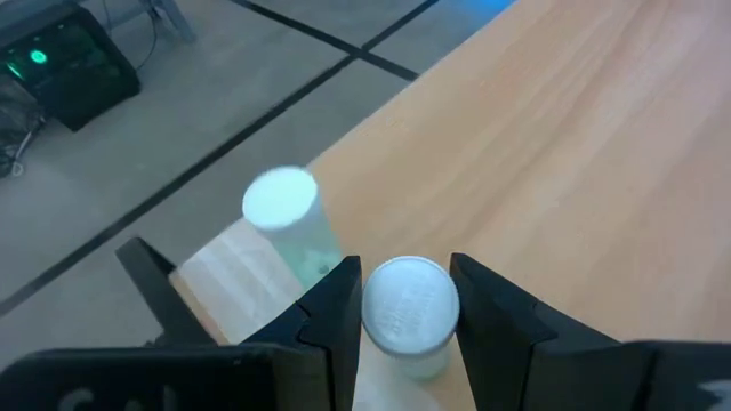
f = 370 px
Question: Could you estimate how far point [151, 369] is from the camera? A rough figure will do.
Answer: Approximately 4 cm

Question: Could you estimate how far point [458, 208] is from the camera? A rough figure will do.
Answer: Approximately 18 cm

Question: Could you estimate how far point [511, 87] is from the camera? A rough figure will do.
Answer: Approximately 22 cm

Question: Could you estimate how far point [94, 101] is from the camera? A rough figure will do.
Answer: Approximately 202 cm

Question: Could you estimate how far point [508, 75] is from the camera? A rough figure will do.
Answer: Approximately 22 cm

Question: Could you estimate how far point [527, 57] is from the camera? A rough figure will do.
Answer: Approximately 23 cm

